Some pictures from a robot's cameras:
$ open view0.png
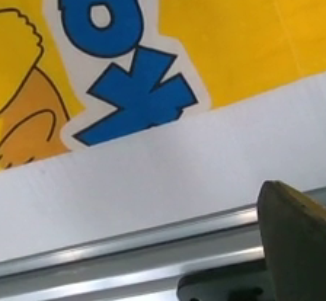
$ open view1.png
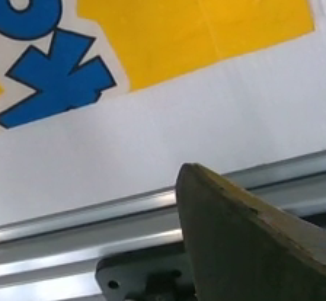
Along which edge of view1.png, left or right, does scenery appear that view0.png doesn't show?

right

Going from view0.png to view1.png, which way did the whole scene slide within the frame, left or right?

left

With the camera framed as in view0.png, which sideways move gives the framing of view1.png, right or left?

right

